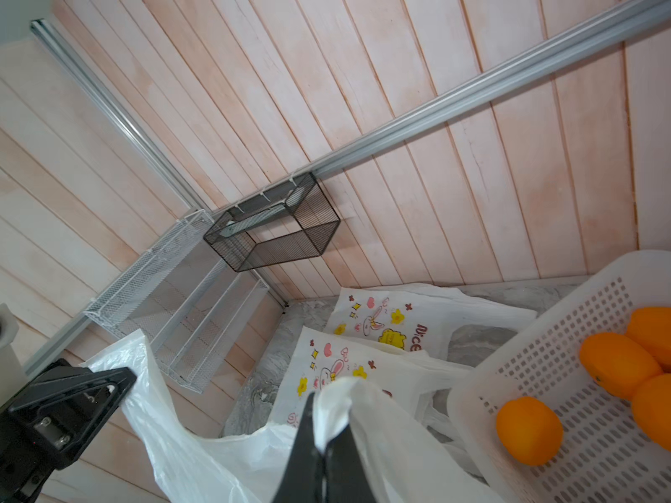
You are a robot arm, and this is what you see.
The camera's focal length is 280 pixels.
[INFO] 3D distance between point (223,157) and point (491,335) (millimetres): 719
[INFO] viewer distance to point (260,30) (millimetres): 496
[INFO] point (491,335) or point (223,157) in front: point (491,335)
